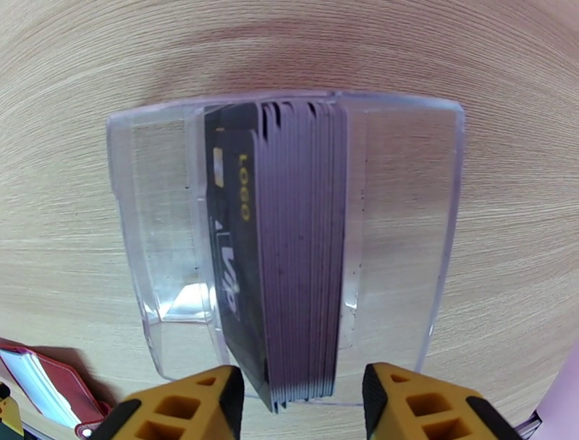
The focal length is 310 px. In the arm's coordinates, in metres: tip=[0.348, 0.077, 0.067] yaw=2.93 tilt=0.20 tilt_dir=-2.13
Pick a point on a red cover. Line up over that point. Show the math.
Red cover: at (89, 409)
Where the gripper would land: (306, 378)
Gap right in the image ~ -0.174 m
Gap up in the image ~ -0.116 m
Image right, in the arm's axes = (cos(yaw), sin(yaw)) = (cos(2.93), sin(2.93)) = (-0.978, 0.210)
Image up, in the arm's axes = (-sin(yaw), cos(yaw)) = (-0.210, -0.978)
Move = gap right * image right + gap up * image up = -0.174 * (-0.978, 0.210) + (-0.116) * (-0.210, -0.978) = (0.195, 0.077) m
New position = tip + move = (0.348, 0.077) + (0.195, 0.077) = (0.543, 0.154) m
Length of the move = sqrt(0.195**2 + 0.077**2) = 0.210 m
Lined up to begin with (within 0.02 m)? 0.210 >= 0.02, so no
